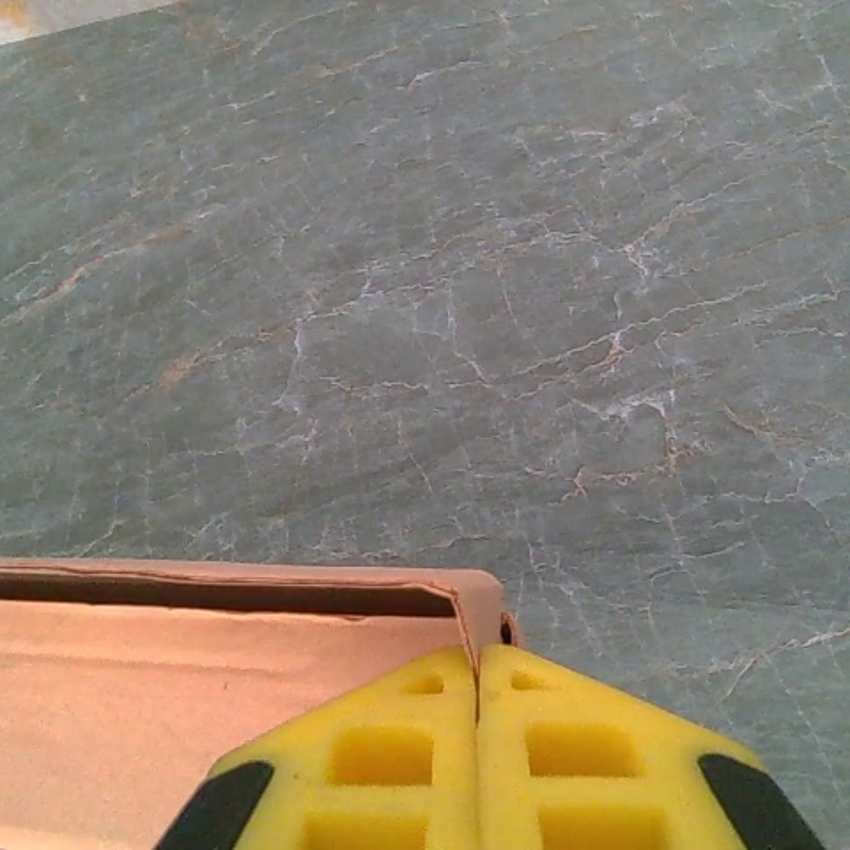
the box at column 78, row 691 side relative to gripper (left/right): left
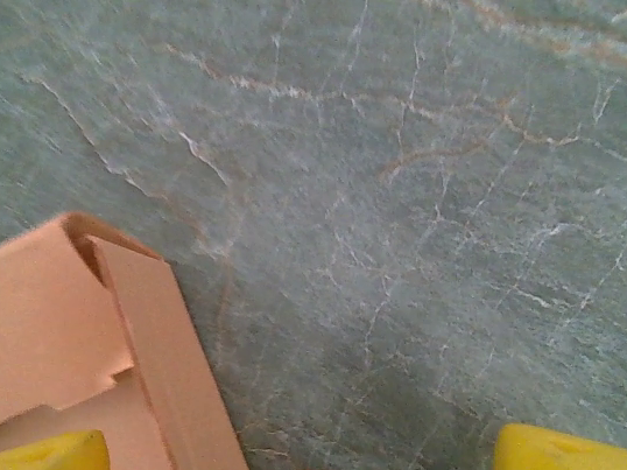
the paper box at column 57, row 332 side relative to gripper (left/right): left
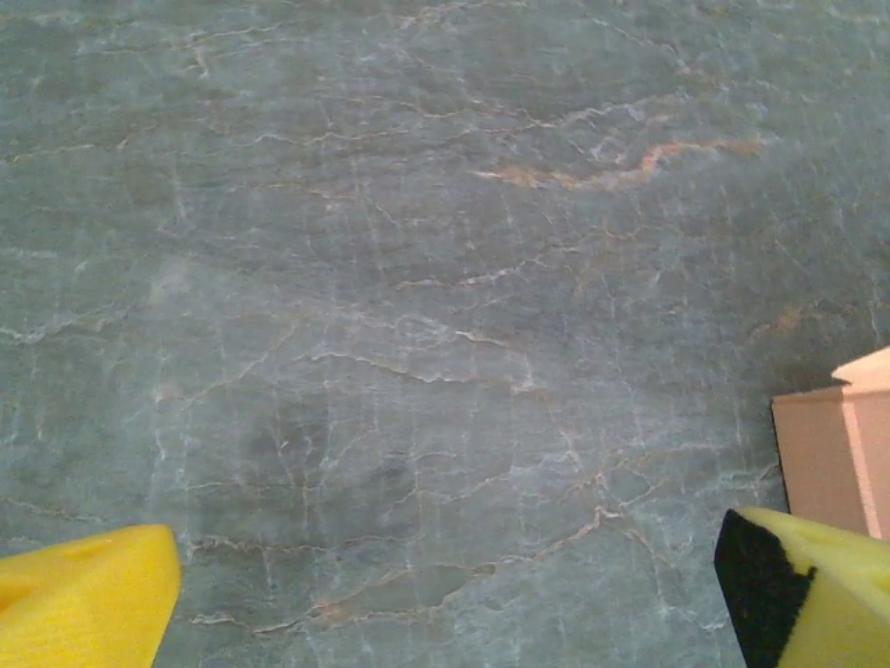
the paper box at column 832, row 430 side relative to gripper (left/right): right
